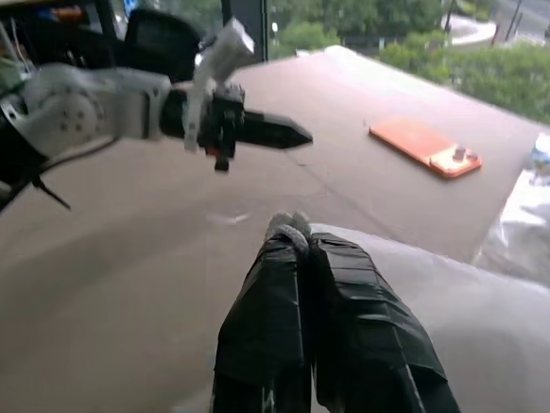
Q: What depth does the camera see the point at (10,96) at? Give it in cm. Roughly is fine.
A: 28 cm
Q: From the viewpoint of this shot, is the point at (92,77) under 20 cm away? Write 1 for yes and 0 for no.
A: 0
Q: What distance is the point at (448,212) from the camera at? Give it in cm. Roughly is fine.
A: 43 cm
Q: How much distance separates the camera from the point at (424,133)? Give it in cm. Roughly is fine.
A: 56 cm
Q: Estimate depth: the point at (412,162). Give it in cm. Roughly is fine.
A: 52 cm
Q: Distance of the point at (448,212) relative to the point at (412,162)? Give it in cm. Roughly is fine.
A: 11 cm
